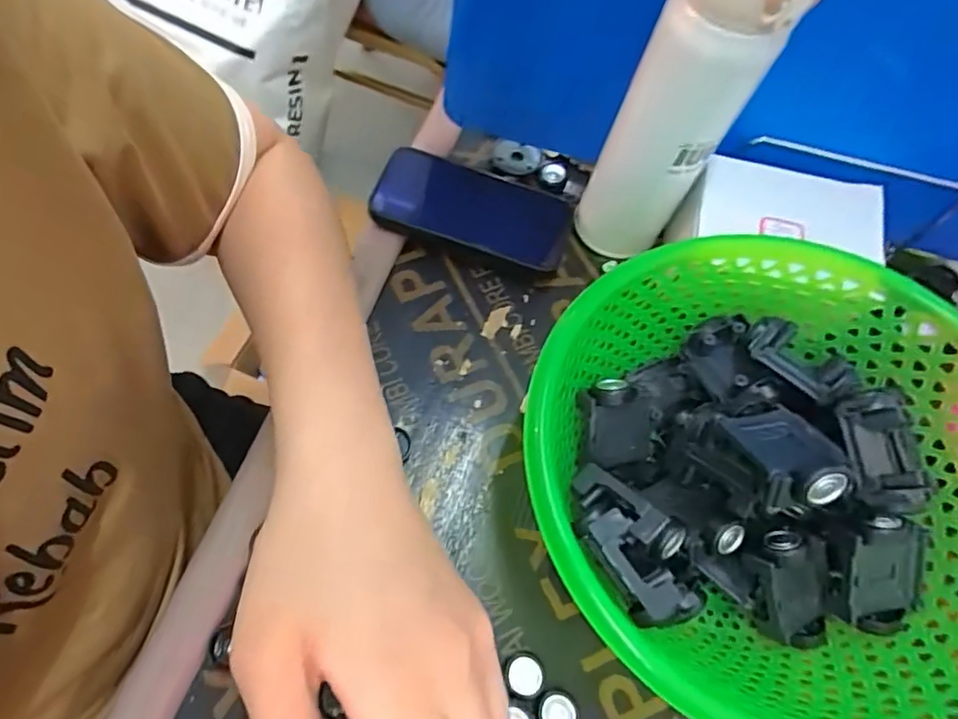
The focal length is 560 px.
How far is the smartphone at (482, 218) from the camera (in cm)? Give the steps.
Edges: (377, 182), (565, 244)
Actual size parallel to the image plane: about 15.3 cm
Size in pixels = sqrt((565 - 377)^2 + (244 - 182)^2) = 198 px
Distance from the camera = focal length * actual size / size in pixels = 560 * 15.3 / 198 = 43.3 cm
